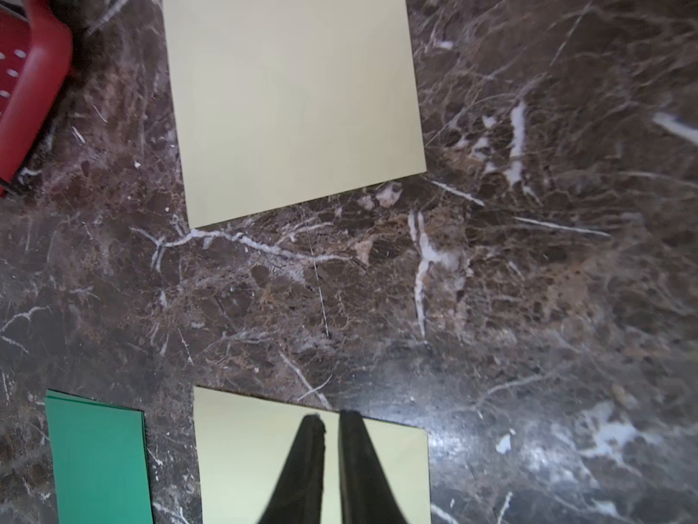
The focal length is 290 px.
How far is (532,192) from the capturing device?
159 mm

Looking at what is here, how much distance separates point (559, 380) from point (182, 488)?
0.320 metres

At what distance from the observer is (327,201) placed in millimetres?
199

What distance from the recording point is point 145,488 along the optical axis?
0.282 m

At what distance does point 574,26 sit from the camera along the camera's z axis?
14.9 centimetres

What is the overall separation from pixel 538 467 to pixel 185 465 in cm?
28.2

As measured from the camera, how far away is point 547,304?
15.9 cm

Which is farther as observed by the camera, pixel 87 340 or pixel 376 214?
pixel 87 340

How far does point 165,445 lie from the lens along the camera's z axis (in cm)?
27.2

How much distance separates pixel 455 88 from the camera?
0.168 m

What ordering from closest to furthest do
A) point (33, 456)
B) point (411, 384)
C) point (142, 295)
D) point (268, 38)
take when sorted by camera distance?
point (411, 384) → point (268, 38) → point (142, 295) → point (33, 456)

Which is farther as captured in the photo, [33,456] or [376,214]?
[33,456]

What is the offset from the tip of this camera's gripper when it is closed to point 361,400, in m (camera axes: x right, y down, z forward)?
(0.013, 0.036, 0.103)

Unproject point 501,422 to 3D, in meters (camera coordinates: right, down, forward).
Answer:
(0.085, 0.083, 0.170)

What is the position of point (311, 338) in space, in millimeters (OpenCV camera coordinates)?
(-27, 51, 209)

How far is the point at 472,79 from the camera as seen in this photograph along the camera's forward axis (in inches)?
6.51

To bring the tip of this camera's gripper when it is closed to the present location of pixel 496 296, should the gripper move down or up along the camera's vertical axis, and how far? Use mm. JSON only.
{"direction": "up", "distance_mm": 33}

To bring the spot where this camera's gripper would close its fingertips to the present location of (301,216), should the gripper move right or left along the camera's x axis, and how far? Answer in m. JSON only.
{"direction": "left", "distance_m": 0.029}

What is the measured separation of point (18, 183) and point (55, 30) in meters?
0.199

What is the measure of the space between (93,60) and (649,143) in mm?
441

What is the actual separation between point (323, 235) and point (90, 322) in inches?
11.71

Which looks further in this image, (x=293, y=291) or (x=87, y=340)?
(x=87, y=340)

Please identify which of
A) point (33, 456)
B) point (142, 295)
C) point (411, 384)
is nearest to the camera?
point (411, 384)

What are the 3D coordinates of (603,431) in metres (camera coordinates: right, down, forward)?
(0.126, 0.078, 0.154)

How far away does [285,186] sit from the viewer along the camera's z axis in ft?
0.688

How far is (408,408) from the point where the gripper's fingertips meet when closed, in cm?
10.8

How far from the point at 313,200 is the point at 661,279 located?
0.184 m
